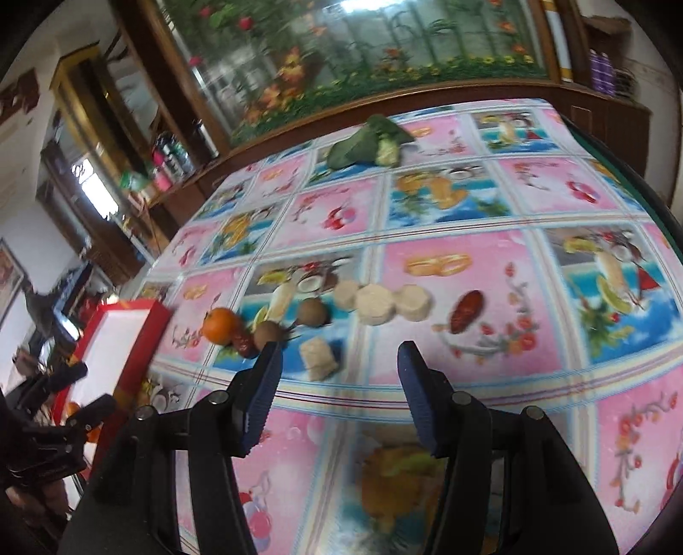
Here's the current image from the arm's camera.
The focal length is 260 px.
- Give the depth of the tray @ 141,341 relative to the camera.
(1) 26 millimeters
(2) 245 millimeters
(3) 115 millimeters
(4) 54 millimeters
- (2) 245 millimeters
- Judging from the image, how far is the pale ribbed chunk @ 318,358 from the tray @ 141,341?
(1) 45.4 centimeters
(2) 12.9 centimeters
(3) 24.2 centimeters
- (3) 24.2 centimeters
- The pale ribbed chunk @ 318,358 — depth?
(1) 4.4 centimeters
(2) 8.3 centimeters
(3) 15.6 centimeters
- (3) 15.6 centimeters
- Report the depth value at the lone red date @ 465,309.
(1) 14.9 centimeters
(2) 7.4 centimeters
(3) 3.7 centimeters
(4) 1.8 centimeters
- (1) 14.9 centimeters
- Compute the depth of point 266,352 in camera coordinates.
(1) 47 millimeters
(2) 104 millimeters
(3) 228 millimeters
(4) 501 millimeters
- (2) 104 millimeters
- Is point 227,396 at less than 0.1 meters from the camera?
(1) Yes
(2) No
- (1) Yes
